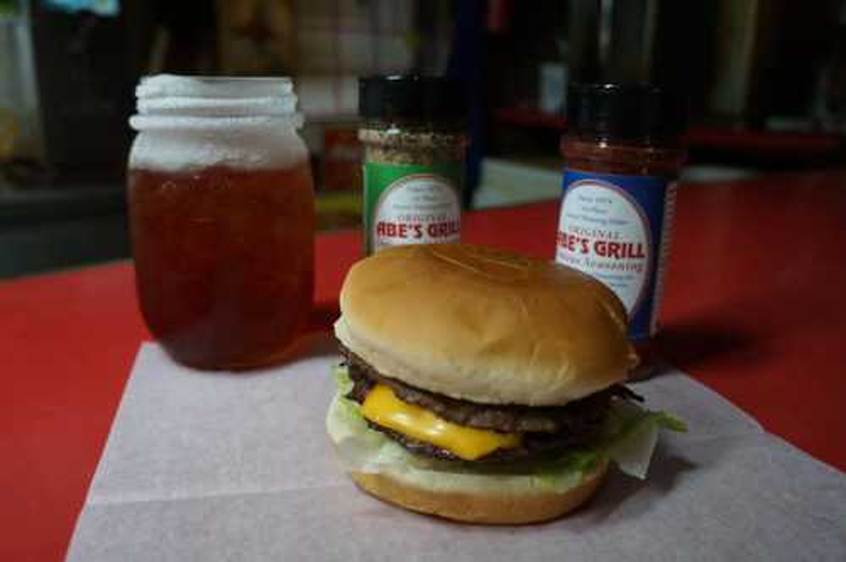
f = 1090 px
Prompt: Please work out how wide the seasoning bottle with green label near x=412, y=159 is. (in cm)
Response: 4.7cm

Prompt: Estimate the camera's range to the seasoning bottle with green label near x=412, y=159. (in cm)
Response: 52.4cm

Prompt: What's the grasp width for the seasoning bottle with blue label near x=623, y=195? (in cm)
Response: 5.1cm

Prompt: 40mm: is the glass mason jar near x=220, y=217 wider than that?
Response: yes

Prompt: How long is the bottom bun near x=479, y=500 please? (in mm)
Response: 90mm

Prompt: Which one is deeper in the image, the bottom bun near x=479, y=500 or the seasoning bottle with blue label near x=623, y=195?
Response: the seasoning bottle with blue label

